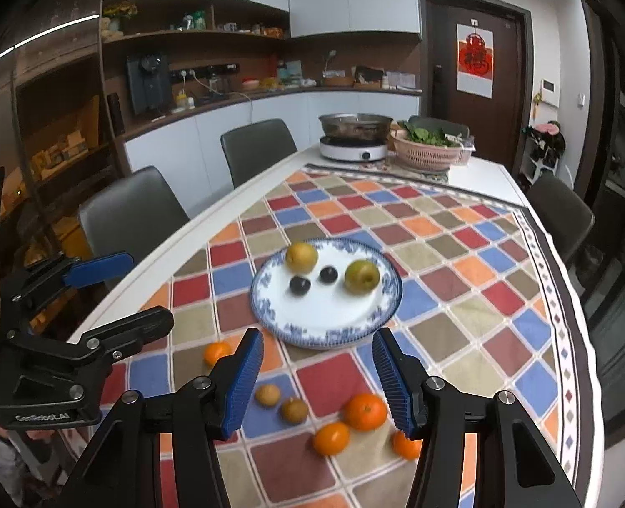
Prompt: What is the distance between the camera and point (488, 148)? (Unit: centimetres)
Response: 181

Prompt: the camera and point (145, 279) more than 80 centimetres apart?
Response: No

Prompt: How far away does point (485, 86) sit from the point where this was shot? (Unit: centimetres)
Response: 149

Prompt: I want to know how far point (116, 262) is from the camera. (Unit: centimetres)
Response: 15

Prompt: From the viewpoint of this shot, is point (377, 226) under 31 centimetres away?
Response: No

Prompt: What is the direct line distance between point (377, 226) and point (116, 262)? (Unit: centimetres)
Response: 45

